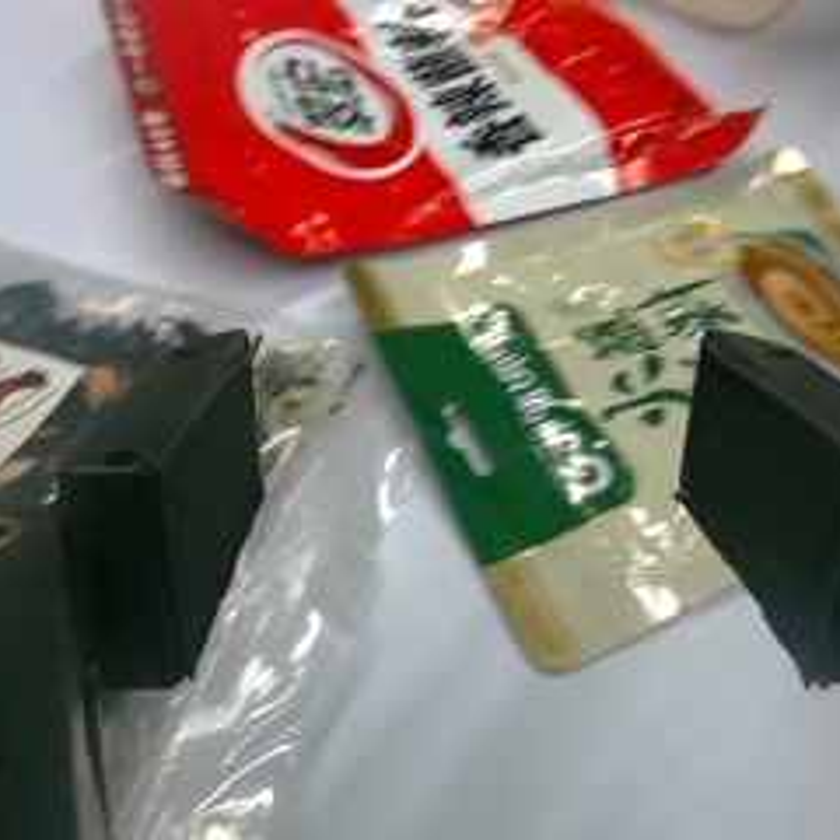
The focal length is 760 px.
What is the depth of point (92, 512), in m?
0.073
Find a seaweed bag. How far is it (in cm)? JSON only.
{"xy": [537, 323], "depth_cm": 23.2}
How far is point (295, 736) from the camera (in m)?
0.162
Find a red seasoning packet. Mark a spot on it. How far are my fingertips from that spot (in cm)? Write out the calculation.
Where the fingertips would meet: pixel (460, 387), depth ~ 10.8 cm
Red seasoning packet: pixel (379, 124), depth ~ 28.2 cm
Forward = object depth - fingertip depth = 28.2 - 10.8 = 17.4 cm
Right of the fingertips ~ -2.2 cm
Down from the fingertips ~ -10.6 cm
Total distance = sqrt(forward**2 + right**2 + down**2) = sqrt(17.4**2 + (-2.2)**2 + (-10.6)**2) = 20.5 cm
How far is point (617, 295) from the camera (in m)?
0.241
